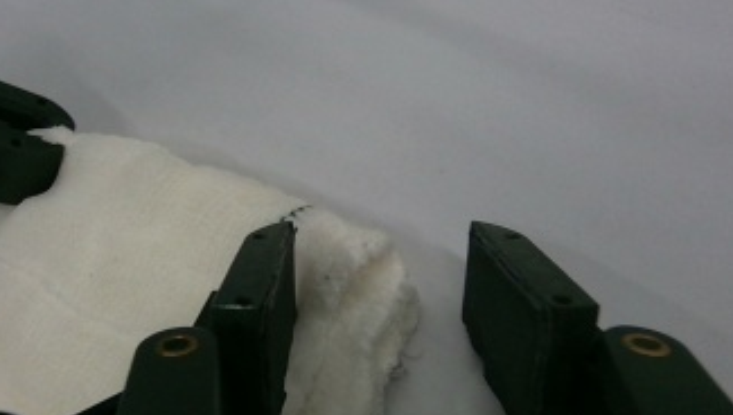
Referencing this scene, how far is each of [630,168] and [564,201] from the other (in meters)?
0.02

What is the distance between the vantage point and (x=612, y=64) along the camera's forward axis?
5.66 inches

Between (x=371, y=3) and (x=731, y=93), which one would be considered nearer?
(x=731, y=93)

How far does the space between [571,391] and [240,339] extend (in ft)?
0.16

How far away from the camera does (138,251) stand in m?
0.11

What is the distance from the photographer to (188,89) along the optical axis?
173 millimetres

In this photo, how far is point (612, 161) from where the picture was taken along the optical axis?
126 mm

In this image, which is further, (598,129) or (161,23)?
(161,23)

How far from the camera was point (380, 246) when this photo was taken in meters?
0.10

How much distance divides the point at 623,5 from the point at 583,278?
0.308 ft

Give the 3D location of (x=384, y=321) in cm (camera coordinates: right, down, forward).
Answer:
(0.4, 2.4, 10.2)

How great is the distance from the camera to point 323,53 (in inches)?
6.67

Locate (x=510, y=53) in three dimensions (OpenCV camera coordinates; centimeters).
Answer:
(4.4, -4.7, 15.3)

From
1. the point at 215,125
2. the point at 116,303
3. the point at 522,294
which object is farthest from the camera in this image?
the point at 215,125

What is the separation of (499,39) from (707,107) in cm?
5.9

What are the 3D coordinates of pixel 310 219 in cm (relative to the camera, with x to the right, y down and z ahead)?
(-1.1, 0.2, 9.3)

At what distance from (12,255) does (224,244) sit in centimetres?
6.6

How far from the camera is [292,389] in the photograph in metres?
0.09

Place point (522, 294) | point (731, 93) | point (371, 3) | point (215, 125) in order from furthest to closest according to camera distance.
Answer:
point (371, 3), point (215, 125), point (731, 93), point (522, 294)

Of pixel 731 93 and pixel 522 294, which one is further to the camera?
pixel 731 93

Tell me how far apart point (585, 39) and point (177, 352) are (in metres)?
0.14

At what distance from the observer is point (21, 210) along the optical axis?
0.421 ft

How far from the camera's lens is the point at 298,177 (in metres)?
0.14
